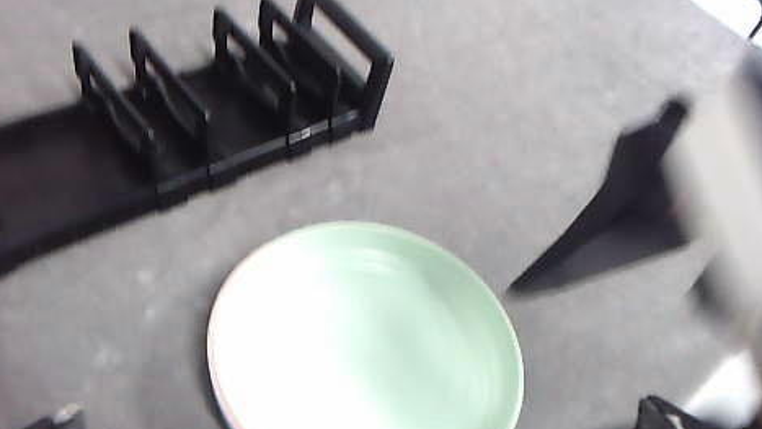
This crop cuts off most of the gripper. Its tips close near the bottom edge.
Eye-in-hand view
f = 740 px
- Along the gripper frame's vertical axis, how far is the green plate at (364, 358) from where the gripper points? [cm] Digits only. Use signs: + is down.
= 18.2
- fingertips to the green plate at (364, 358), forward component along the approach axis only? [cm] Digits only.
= 34.8
